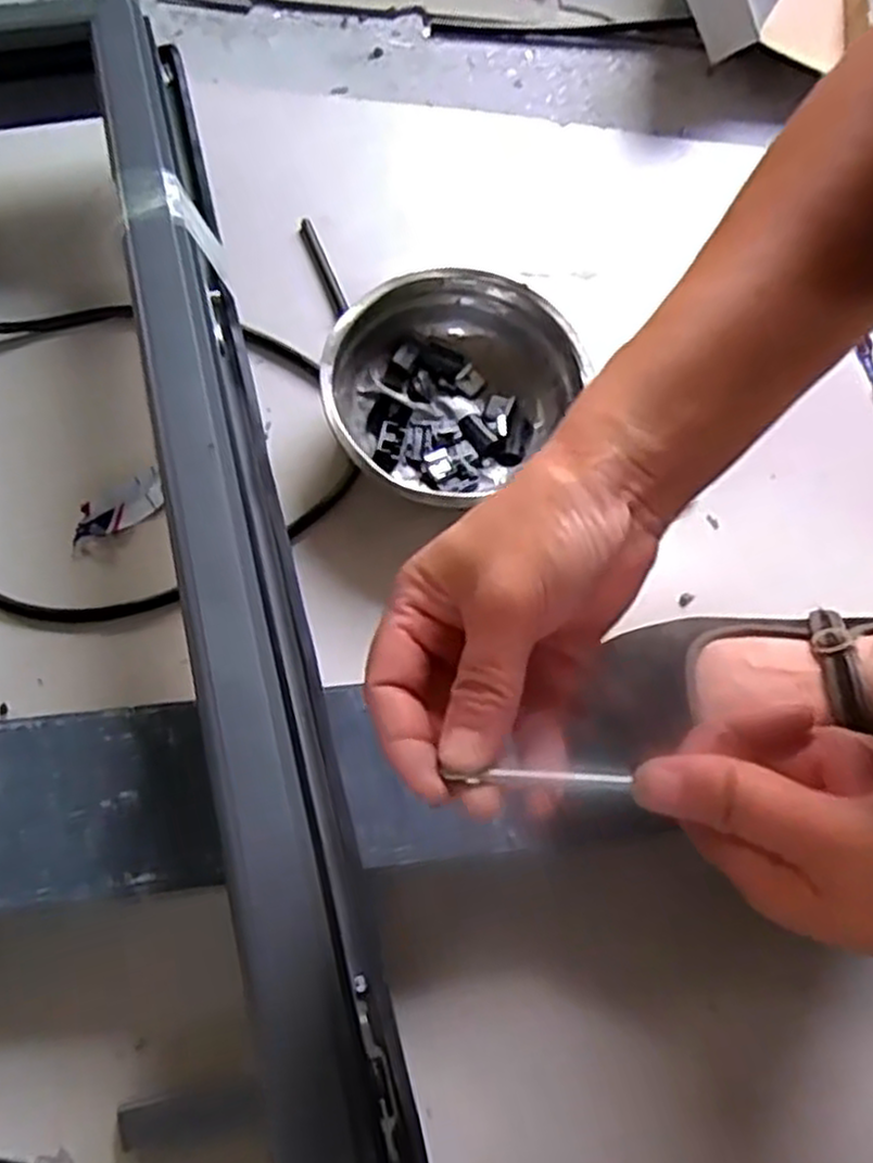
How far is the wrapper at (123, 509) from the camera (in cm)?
57.4
